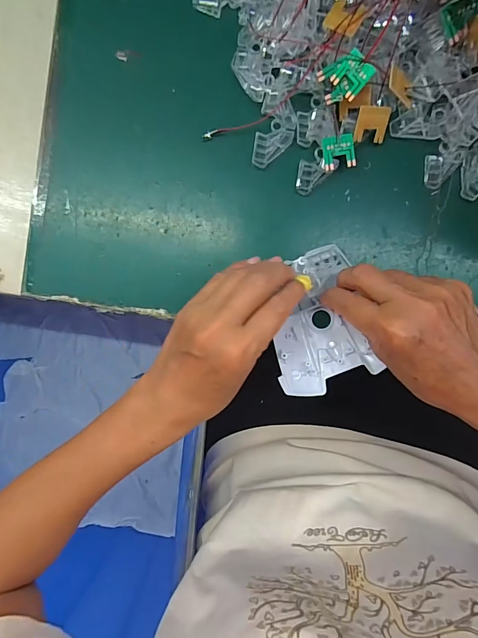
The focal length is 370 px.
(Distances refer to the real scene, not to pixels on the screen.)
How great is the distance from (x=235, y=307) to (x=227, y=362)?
0.035 meters

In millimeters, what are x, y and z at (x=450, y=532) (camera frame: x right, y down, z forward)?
(182, 183, 320)

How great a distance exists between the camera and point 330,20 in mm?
276

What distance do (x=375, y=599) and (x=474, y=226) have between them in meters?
0.300

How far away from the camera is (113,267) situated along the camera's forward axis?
0.326 meters

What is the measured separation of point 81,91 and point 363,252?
27.7 centimetres

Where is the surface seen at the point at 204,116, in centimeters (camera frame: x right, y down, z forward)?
(-2.9, -17.1, 31.6)

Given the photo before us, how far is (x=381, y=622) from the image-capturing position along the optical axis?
0.802 feet

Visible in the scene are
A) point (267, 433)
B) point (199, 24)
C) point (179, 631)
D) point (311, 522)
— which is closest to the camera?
point (179, 631)

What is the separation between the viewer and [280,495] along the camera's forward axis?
37.0 centimetres

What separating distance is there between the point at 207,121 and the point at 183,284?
140 mm

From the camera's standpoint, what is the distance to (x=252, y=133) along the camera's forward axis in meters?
0.310

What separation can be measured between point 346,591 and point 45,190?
403mm

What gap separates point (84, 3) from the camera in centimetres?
31.2

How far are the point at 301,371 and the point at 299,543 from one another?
0.517 feet

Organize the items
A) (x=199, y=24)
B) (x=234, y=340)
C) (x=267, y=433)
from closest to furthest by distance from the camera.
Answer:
(x=234, y=340), (x=199, y=24), (x=267, y=433)

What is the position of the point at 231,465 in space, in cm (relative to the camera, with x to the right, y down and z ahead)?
(-0.9, 17.1, 43.6)

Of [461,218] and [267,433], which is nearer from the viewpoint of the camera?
[461,218]

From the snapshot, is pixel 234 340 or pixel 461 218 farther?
pixel 461 218

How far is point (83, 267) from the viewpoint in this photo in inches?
12.87

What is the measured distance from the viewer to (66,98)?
12.56 inches

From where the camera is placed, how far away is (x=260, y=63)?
0.296 meters

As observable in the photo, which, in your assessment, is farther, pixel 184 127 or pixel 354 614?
pixel 184 127
